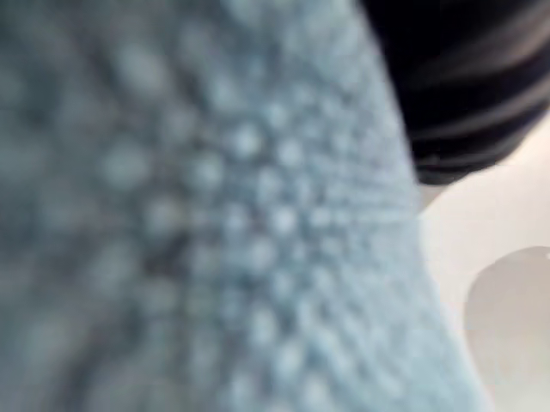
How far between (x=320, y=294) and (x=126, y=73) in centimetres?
5.8

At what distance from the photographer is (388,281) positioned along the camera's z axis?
68mm

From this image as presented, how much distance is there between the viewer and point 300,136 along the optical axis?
6.4 cm

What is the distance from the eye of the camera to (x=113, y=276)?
0.158ft

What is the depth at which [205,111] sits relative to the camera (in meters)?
0.056

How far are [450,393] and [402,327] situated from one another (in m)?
0.023

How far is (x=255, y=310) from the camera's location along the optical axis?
2.07 inches

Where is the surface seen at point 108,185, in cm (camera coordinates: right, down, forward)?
(-3.2, -0.5, 4.9)

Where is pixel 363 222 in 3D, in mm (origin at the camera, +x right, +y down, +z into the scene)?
(23, 2, 71)

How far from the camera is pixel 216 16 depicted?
54mm

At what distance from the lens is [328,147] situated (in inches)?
2.70

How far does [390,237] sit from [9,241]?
84 mm

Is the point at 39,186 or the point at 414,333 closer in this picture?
the point at 39,186

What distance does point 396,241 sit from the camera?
0.255ft

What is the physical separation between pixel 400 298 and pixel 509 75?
7.6 cm

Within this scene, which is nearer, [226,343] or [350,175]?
[226,343]

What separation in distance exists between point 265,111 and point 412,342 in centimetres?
6.6

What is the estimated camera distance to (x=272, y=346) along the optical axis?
0.050 m

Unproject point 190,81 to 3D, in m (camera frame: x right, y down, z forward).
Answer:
(-0.019, -0.028, 0.055)

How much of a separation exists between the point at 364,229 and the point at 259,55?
0.051m
